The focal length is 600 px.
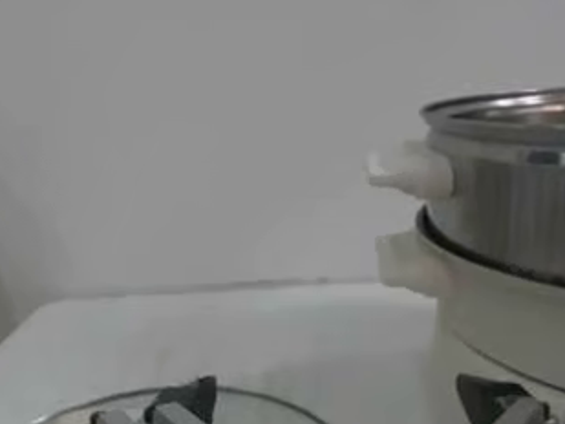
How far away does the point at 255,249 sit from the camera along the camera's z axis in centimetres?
70.3

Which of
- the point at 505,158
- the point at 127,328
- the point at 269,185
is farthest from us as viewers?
the point at 269,185

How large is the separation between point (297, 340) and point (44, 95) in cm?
38.5

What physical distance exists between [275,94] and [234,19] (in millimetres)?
87

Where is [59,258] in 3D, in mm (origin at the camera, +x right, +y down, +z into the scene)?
(-263, 56, 717)

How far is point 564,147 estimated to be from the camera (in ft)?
0.855

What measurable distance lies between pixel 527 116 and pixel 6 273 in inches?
23.62

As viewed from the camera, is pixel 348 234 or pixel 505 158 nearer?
pixel 505 158

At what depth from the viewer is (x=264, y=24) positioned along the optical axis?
645mm

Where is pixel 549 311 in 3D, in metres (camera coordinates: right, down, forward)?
(0.129, 0.048, 0.282)

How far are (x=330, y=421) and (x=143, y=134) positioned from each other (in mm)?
390

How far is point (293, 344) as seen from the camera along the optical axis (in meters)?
0.559

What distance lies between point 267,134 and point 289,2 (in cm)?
13.8

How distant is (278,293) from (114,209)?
0.697 ft

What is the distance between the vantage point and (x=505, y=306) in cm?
30.3

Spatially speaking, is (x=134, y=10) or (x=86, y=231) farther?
(x=86, y=231)

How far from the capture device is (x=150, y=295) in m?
0.708

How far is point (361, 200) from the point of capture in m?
0.683

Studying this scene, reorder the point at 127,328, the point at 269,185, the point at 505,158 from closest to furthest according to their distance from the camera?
1. the point at 505,158
2. the point at 127,328
3. the point at 269,185

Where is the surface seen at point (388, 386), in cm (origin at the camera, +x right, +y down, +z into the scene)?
(8.6, 14.1, 47.4)

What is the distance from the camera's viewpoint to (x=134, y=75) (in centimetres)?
66.5

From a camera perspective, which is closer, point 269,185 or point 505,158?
point 505,158

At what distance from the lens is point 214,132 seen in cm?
67.4
